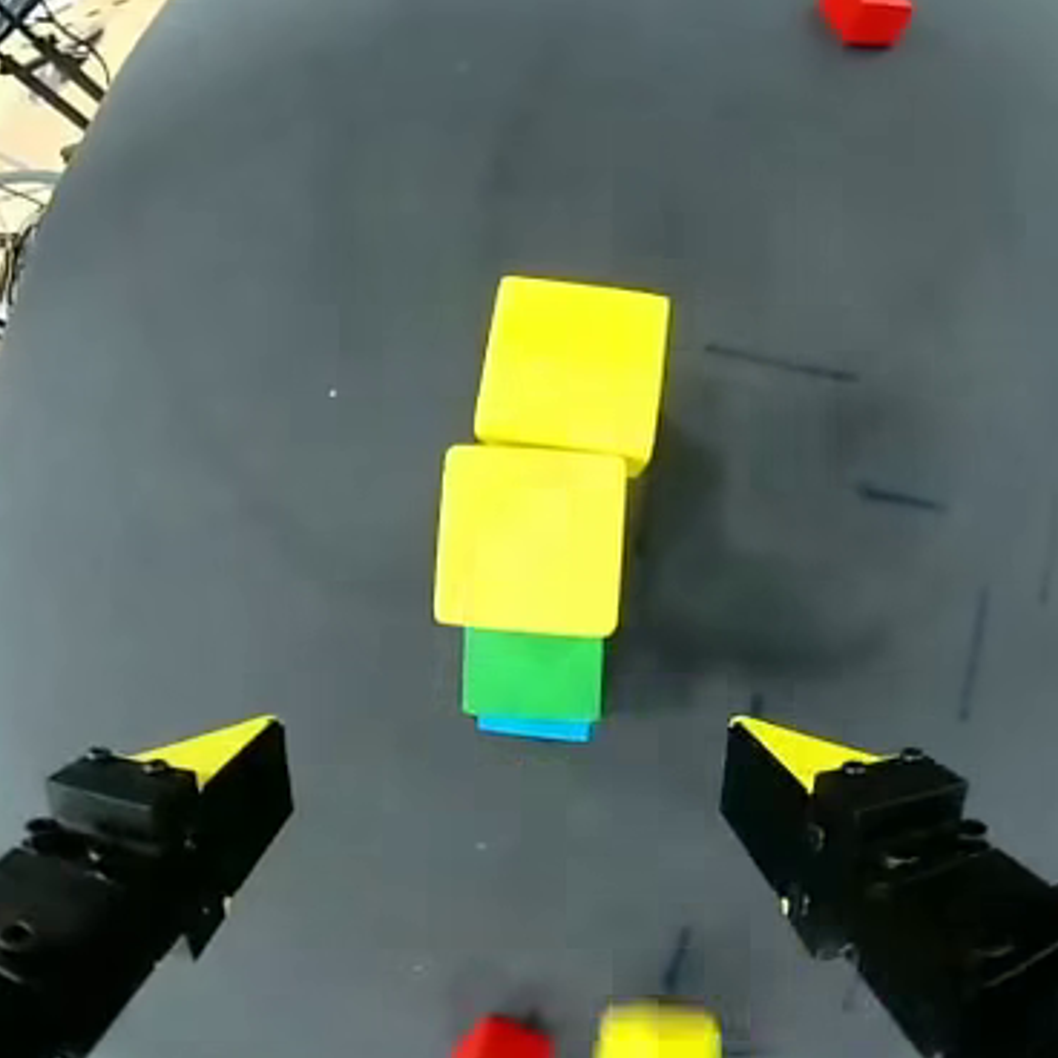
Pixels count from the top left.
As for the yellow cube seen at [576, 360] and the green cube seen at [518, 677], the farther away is the green cube.
